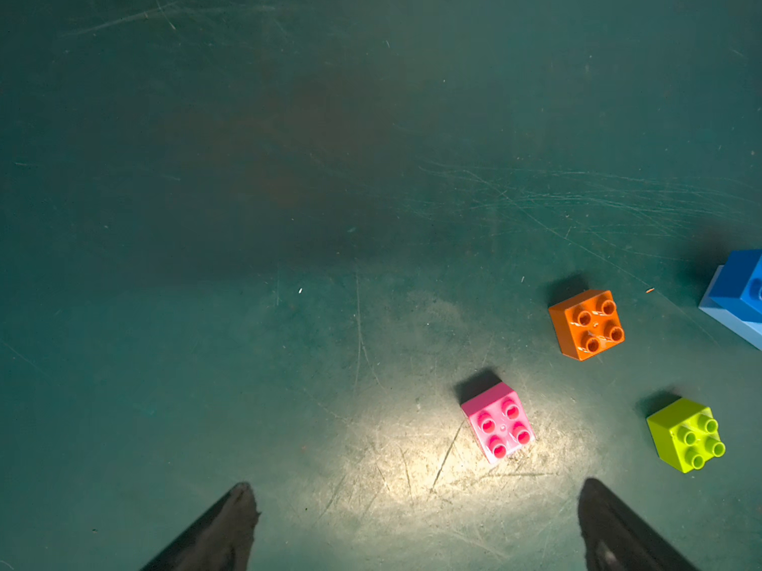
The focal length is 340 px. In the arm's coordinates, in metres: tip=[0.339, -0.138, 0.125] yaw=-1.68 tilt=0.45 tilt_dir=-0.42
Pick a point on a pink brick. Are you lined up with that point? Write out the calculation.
Pink brick: at (494, 410)
Spot straight below the gripper: (392, 365)
Error right in the picture ≈ 0.058 m
Error up in the picture ≈ -0.023 m
Picture right, in the arm's axes = (cos(yaw), sin(yaw)) = (cos(-1.68), sin(-1.68)) = (-0.109, -0.994)
Picture up, in the arm's axes = (-sin(yaw), cos(yaw)) = (0.994, -0.109)
Move = error right × picture right + error up × picture up = 0.058 × (-0.109, -0.994) + (-0.023) × (0.994, -0.109) = (-0.029, -0.055) m
Goal = tip + move = (0.339, -0.138) + (-0.029, -0.055) = (0.310, -0.193) m
Length of the move = √((-0.029)² + (-0.055)²) = 0.062 m
Lined up (within 0.02 m)? 0.062 ≥ 0.02, so no
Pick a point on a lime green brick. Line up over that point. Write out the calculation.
Lime green brick: at (682, 425)
Spot straight below the gripper: (392, 365)
Error right in the picture ≈ 0.184 m
Error up in the picture ≈ -0.040 m
Picture right, in the arm's axes = (cos(yaw), sin(yaw)) = (cos(-1.68), sin(-1.68)) = (-0.109, -0.994)
Picture up, in the arm's axes = (-sin(yaw), cos(yaw)) = (0.994, -0.109)
Move = error right × picture right + error up × picture up = 0.184 × (-0.109, -0.994) + (-0.040) × (0.994, -0.109) = (-0.060, -0.179) m
Goal = tip + move = (0.339, -0.138) + (-0.060, -0.179) = (0.279, -0.317) m
Length of the move = √((-0.060)² + (-0.179)²) = 0.189 m
Already lined up (within 0.02 m)? 0.189 ≥ 0.02, so no
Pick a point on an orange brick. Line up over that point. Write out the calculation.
Orange brick: at (585, 318)
Spot straight below the gripper: (392, 365)
Error right in the picture ≈ 0.113 m
Error up in the picture ≈ 0.026 m
Picture right, in the arm's axes = (cos(yaw), sin(yaw)) = (cos(-1.68), sin(-1.68)) = (-0.109, -0.994)
Picture up, in the arm's axes = (-sin(yaw), cos(yaw)) = (0.994, -0.109)
Move = error right × picture right + error up × picture up = 0.113 × (-0.109, -0.994) + 0.026 × (0.994, -0.109) = (0.014, -0.115) m
Goal = tip + move = (0.339, -0.138) + (0.014, -0.115) = (0.353, -0.253) m
Length of the move = √(0.014² + (-0.115)²) = 0.116 m
Already lined up (within 0.02 m)? 0.116 ≥ 0.02, so no
